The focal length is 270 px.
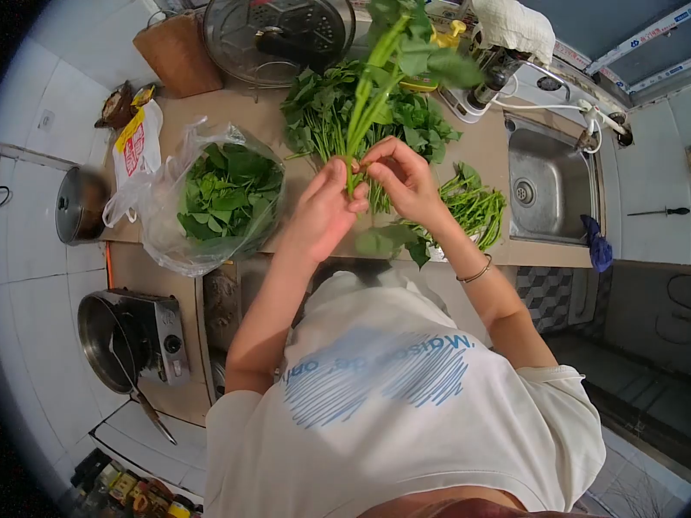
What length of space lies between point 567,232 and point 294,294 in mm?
960

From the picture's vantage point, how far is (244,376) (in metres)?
0.319

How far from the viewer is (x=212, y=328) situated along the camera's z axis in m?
1.027

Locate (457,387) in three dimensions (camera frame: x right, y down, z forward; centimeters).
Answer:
(9.1, 11.0, 19.0)

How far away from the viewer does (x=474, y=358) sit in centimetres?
21.0

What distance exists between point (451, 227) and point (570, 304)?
2125 mm

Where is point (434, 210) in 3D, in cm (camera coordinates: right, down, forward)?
(10.6, -5.9, 30.2)

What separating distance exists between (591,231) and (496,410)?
81.9 cm

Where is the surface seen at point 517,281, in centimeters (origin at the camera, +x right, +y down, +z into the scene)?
(106.4, 15.1, 140.2)

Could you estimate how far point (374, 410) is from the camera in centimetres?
18.8

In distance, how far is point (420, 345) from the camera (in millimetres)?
235

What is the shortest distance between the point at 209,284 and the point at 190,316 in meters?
0.333

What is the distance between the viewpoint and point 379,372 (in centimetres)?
21.7

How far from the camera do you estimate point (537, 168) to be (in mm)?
740

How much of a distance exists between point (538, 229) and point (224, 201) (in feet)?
3.125

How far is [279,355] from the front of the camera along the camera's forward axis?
32.6cm

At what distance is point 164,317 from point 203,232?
429 mm

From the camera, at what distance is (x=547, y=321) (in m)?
1.562
